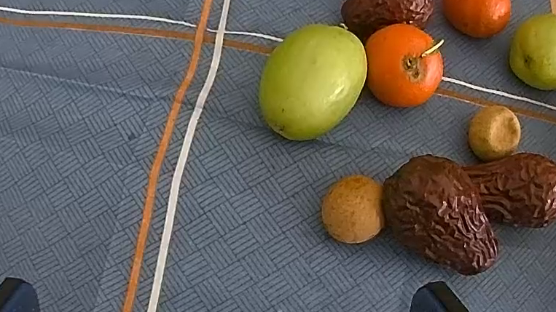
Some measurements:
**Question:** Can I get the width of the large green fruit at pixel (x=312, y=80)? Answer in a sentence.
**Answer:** I'd put it at 37 mm.

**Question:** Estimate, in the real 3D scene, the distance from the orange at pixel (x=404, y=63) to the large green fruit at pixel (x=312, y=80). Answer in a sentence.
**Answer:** They're about 42 mm apart.

